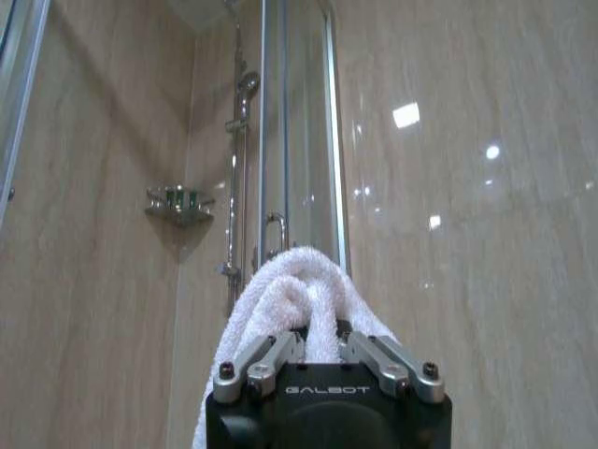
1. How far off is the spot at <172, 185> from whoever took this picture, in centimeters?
roughly 154.5 centimeters
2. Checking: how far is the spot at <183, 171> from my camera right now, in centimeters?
roughly 162.7 centimeters
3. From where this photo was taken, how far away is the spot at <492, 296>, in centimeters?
roughly 87.2 centimeters
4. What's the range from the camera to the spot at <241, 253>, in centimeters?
roughly 133.9 centimeters
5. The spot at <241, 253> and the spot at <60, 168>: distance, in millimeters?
roughly 709 millimeters
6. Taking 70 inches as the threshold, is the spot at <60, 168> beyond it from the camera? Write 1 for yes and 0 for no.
0
